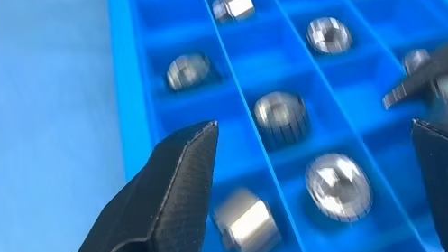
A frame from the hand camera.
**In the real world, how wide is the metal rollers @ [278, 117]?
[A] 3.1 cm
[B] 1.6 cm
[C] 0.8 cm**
A

